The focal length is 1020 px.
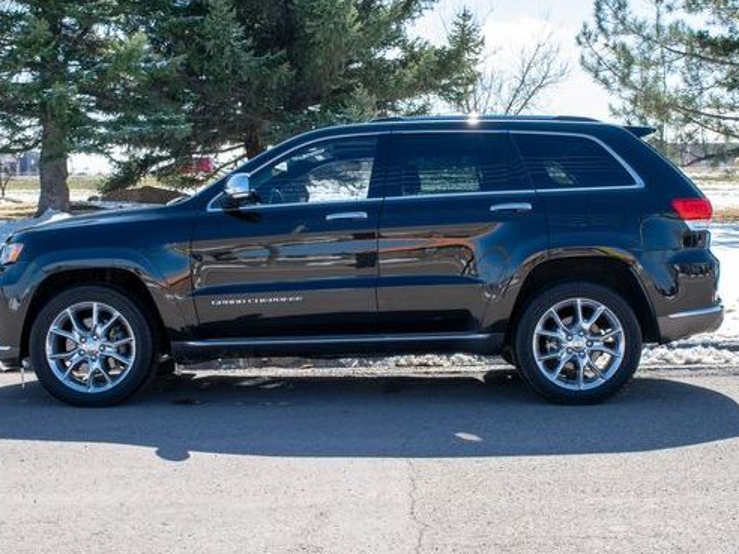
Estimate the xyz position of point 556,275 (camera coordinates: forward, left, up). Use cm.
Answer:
(709, -129, 1)

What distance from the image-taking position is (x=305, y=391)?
7.61 m

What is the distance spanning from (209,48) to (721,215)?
39.1ft

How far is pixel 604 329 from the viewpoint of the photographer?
7.04m

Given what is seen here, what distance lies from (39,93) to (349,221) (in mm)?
14623

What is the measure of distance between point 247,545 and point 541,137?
13.2 feet

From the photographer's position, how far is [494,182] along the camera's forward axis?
23.5 feet

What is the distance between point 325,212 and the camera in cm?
704

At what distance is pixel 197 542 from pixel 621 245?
3.80 meters

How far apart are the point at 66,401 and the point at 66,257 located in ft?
3.27

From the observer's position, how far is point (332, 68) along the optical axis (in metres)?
21.8

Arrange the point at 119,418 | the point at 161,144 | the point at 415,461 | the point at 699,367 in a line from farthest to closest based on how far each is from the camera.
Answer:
1. the point at 161,144
2. the point at 699,367
3. the point at 119,418
4. the point at 415,461

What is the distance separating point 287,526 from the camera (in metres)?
4.57

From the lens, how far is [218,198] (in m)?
7.11

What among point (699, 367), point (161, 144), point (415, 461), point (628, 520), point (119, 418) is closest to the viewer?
point (628, 520)

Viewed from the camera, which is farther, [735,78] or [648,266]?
[735,78]

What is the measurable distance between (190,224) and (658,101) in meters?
18.0

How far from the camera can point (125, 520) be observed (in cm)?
468

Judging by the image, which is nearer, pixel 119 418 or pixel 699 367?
pixel 119 418

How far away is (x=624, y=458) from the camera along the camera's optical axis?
5621mm

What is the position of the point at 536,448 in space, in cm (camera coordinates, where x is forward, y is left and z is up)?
(586, -96, -98)

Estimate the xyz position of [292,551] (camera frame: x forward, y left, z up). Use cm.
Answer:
(425, 32, -115)

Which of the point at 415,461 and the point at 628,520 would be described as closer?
the point at 628,520
